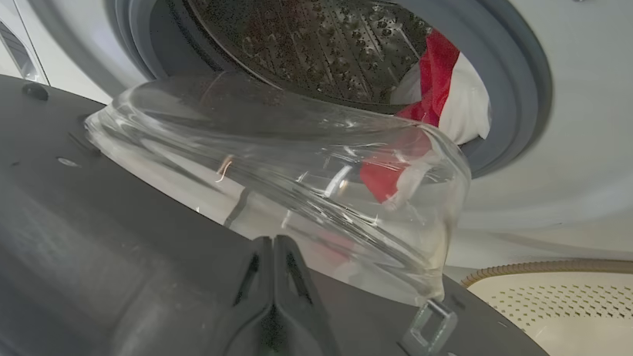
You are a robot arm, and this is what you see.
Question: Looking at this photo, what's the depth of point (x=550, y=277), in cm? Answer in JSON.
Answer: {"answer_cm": 44}

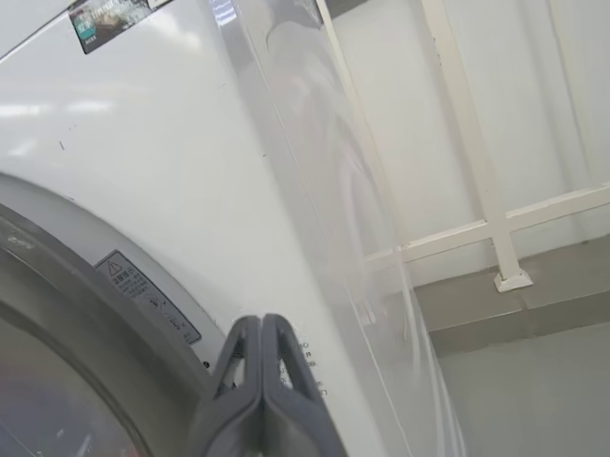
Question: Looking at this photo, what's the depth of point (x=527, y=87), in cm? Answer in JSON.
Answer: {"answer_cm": 94}

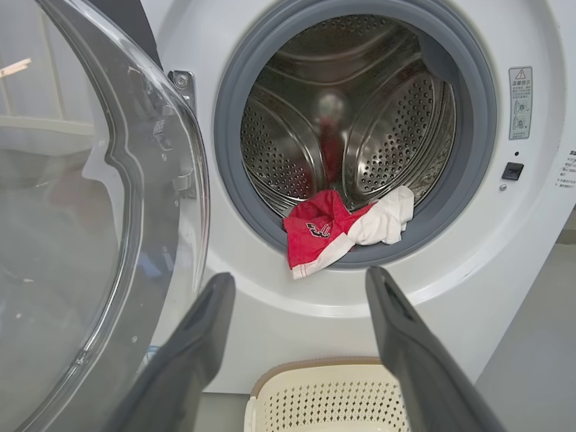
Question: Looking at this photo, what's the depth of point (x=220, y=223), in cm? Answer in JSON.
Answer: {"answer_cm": 41}

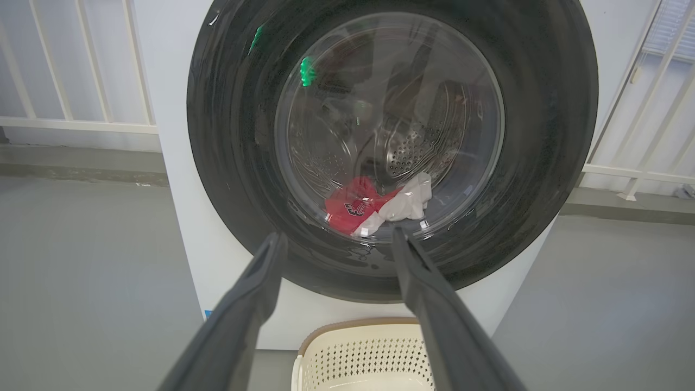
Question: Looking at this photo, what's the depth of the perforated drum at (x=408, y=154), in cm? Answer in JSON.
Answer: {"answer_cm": 41}

